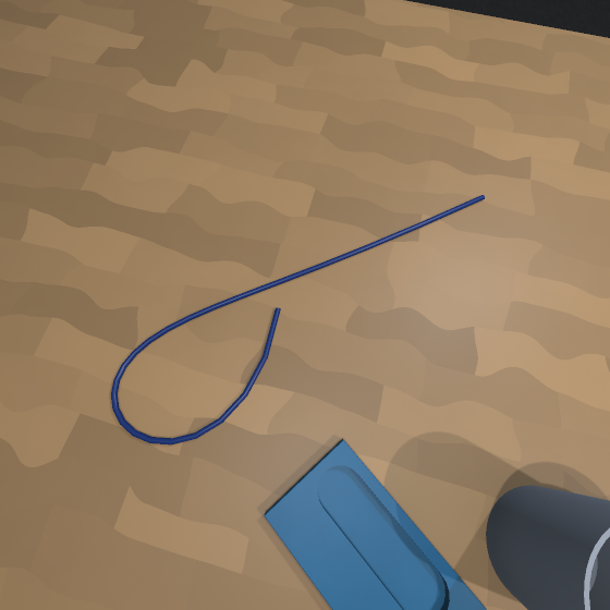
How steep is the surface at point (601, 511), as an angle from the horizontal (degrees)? 88°.
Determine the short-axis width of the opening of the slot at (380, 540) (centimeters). 3.4 cm.
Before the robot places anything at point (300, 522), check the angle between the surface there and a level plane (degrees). 0°.
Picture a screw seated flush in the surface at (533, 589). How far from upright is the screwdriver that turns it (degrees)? 88°.
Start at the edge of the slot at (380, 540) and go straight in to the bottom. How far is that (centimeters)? 0.8 cm.
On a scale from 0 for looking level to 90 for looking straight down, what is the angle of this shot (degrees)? 72°.
